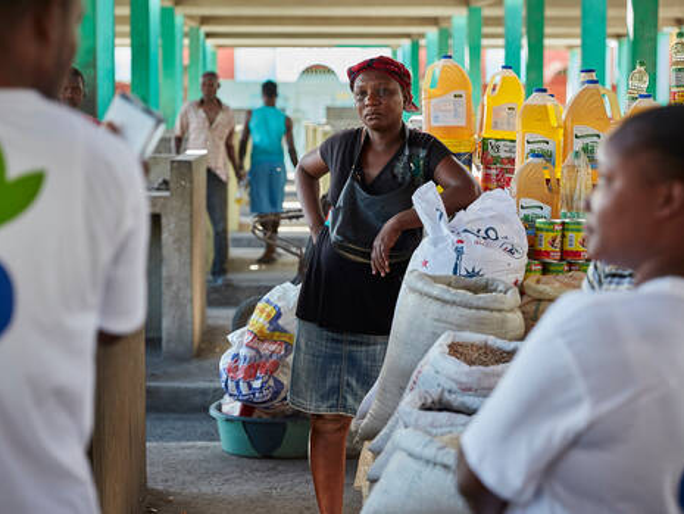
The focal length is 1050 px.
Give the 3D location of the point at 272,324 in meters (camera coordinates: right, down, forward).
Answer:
(-0.33, 0.33, 5.07)

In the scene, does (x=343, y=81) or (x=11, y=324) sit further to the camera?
(x=343, y=81)

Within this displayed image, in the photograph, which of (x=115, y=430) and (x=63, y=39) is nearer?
(x=63, y=39)

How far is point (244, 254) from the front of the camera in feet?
42.3

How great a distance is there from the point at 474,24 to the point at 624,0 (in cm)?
290

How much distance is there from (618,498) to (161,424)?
5.49 m

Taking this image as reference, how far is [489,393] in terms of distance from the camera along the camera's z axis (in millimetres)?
2636

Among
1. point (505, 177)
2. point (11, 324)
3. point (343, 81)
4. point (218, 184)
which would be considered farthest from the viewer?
point (343, 81)

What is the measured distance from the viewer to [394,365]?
3.32 meters

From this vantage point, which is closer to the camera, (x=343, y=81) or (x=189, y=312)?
(x=189, y=312)

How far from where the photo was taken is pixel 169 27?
692 inches

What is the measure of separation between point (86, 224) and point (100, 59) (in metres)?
7.87

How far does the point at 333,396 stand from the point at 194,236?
3.74 m

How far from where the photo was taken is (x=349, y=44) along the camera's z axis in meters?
27.0

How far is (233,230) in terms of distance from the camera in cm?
1547

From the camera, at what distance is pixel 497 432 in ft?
5.05

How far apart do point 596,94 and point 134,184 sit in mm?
2955

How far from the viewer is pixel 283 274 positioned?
1095 centimetres

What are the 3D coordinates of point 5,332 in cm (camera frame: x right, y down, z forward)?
(-47, 10, 149)

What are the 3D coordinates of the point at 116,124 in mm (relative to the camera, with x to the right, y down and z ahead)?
(-367, -216, 1731)

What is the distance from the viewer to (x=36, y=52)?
155 centimetres

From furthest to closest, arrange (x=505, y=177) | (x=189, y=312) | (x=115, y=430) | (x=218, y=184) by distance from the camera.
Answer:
(x=218, y=184) > (x=189, y=312) > (x=505, y=177) > (x=115, y=430)

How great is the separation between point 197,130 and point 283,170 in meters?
1.50
